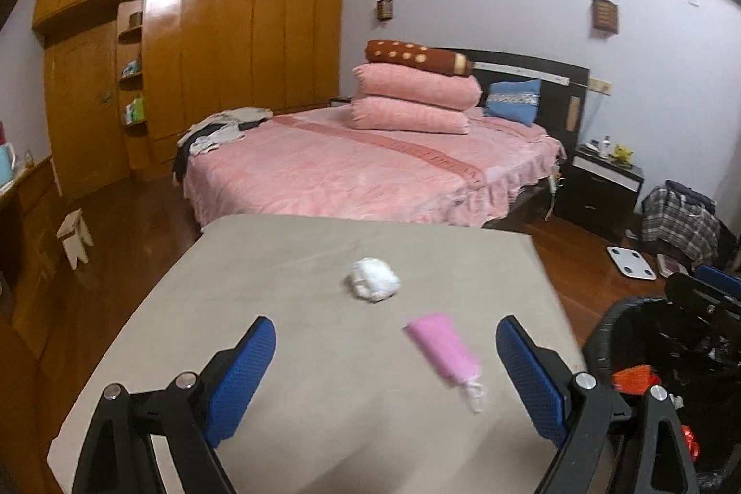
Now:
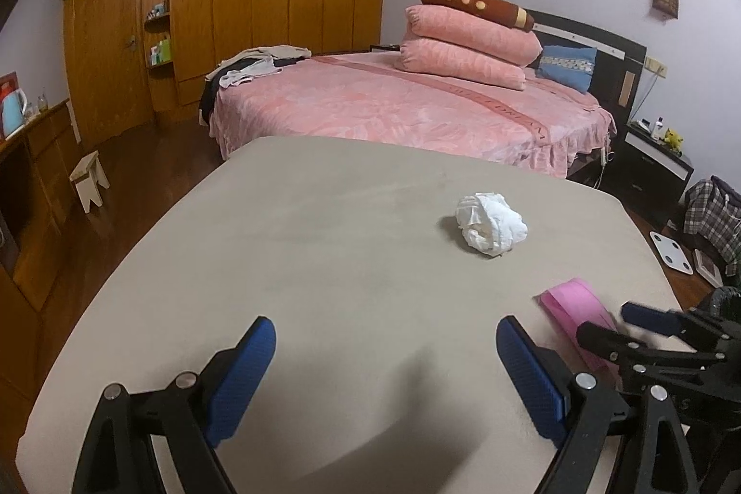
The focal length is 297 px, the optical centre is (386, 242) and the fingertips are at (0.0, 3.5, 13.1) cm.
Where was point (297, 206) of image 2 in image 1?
[248, 275]
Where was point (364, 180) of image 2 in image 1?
[295, 252]
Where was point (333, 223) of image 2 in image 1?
[272, 286]
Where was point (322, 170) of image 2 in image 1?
[267, 245]
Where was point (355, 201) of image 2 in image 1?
[289, 268]
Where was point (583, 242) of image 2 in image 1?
[465, 283]
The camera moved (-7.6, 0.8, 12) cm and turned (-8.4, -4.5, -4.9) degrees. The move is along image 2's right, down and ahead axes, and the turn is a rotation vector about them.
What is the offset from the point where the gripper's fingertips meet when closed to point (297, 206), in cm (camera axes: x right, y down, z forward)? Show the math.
In image 1: (248, 275)
Lens distortion: too large to triangulate
Depth by eye: about 27.6 cm
Right of the camera: about -8.6 cm
Down from the camera: about -3.5 cm
From the fingertips = (right, down, depth) - fingertips = (-8.6, -3.5, 27.6) - (0.0, 3.5, 13.1) = (-8.6, -7.0, 14.5) cm
Between the fingers? no
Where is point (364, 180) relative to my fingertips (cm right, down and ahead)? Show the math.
In image 1: (295, 252)
Lens distortion: too large to triangulate
Depth by eye: about 31.9 cm
Right of the camera = (x - centre x) * depth / focal length = (364 - 386) * 31.9 / 297 = -2.4 cm
Down from the camera = (y - centre y) * depth / focal length = (180 - 242) * 31.9 / 297 = -6.7 cm
From the fingertips = (right, down, depth) - fingertips = (-2.4, -6.7, 31.9) - (0.0, 3.5, 13.1) = (-2.4, -10.2, 18.8) cm
Between the fingers? no
